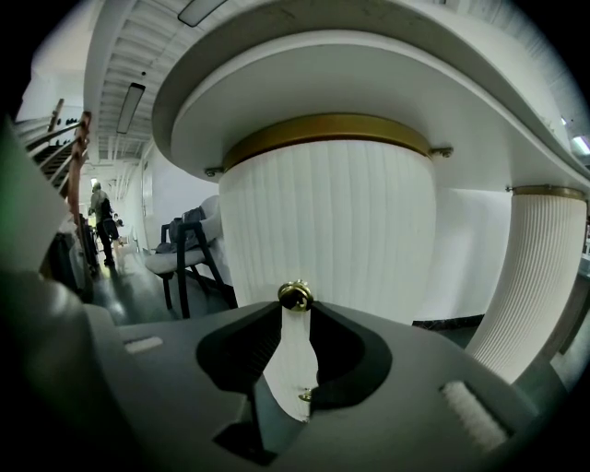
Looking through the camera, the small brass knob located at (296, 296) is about 4.2 in away.
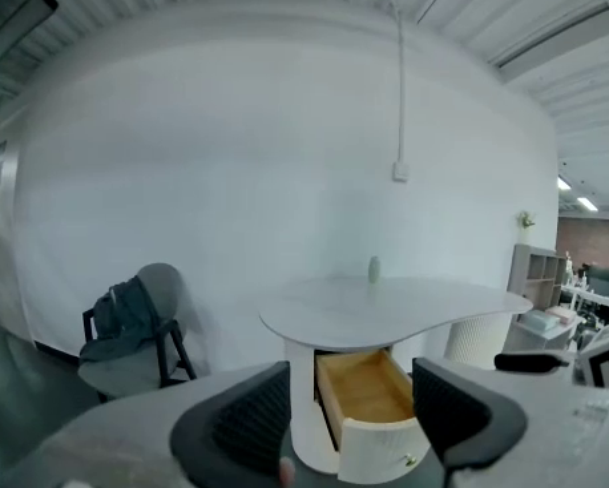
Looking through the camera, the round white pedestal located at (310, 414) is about 20.6 in away.
